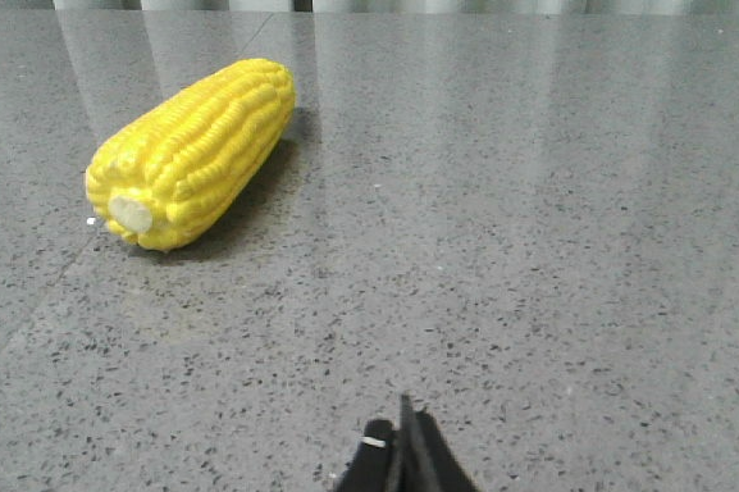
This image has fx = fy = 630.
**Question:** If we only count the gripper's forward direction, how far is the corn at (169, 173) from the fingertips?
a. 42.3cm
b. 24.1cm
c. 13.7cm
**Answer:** c. 13.7cm

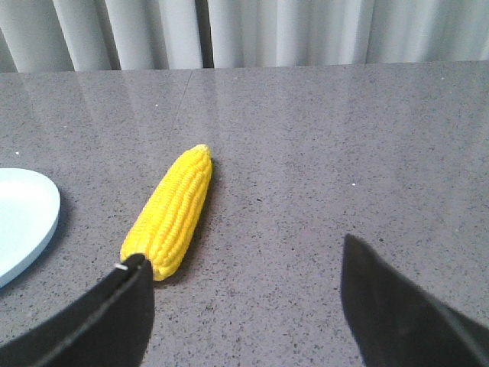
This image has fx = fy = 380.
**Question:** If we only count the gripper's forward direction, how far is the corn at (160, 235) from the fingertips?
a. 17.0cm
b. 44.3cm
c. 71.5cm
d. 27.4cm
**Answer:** a. 17.0cm

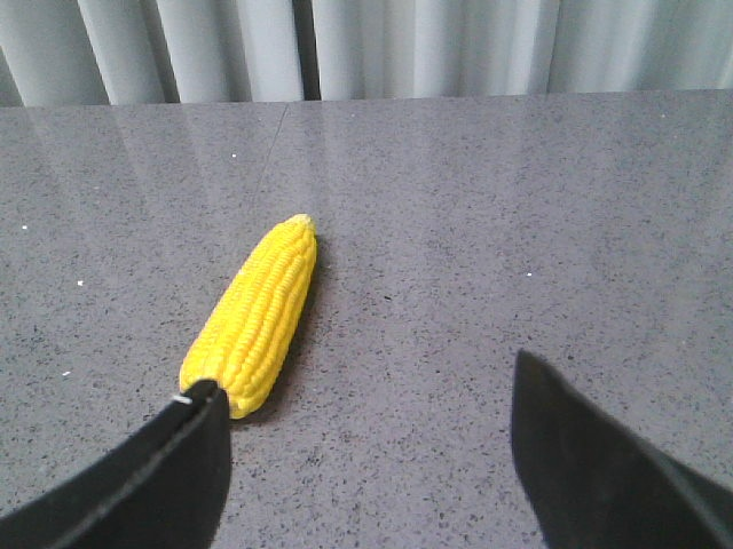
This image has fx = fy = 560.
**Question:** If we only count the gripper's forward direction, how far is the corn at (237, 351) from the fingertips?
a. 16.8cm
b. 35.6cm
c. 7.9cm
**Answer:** a. 16.8cm

